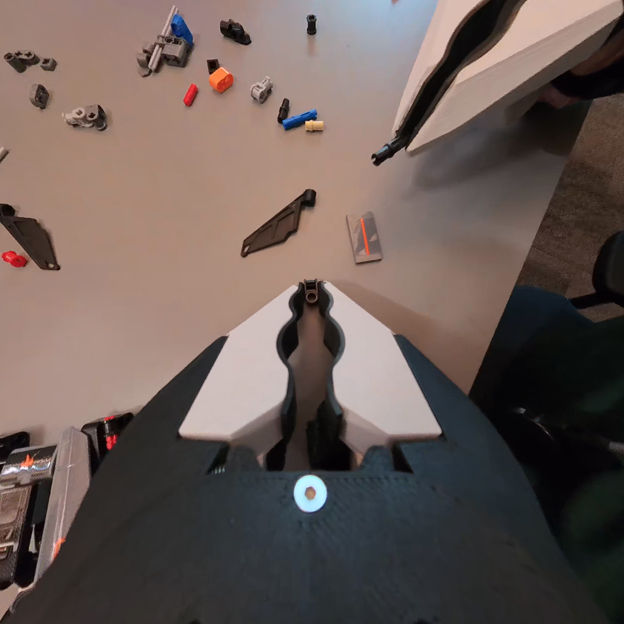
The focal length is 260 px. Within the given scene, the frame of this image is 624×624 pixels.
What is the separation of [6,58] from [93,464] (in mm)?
278

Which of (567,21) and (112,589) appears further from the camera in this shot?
(567,21)

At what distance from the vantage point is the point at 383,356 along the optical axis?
0.281 feet

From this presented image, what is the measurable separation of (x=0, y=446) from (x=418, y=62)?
0.845ft

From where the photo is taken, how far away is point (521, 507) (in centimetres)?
5.1

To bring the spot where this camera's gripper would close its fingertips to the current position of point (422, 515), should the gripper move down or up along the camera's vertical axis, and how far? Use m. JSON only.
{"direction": "down", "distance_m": 0.051}

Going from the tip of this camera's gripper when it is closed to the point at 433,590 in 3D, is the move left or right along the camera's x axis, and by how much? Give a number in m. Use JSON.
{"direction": "right", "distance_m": 0.018}

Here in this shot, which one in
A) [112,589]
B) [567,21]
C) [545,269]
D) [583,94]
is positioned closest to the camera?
[112,589]

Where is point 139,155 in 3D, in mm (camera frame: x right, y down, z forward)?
(-116, -105, 175)

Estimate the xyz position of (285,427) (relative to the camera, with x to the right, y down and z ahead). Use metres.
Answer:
(-0.007, 0.032, 0.072)

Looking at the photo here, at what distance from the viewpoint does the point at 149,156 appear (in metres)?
0.175

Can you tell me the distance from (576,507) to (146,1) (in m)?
0.411

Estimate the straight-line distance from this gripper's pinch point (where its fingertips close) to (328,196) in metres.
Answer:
0.062

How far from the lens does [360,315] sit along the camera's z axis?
105mm

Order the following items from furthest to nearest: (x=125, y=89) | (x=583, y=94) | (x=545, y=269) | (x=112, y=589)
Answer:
1. (x=545, y=269)
2. (x=125, y=89)
3. (x=583, y=94)
4. (x=112, y=589)

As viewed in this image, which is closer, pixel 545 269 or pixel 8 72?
pixel 8 72

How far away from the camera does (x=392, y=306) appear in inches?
6.04

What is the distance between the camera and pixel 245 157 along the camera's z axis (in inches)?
6.85

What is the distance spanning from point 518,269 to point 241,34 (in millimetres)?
247

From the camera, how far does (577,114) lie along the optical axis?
0.575ft

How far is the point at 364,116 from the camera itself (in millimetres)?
179

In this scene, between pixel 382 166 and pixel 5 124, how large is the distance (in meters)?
0.261

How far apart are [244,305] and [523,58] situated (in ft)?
0.501

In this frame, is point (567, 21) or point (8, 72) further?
point (8, 72)

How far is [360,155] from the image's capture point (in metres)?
0.173

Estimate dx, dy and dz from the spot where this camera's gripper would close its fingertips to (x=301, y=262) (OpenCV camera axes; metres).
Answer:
(-0.006, -0.015, 0.008)

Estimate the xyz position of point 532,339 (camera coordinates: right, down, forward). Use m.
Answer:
(0.205, 0.025, 0.243)
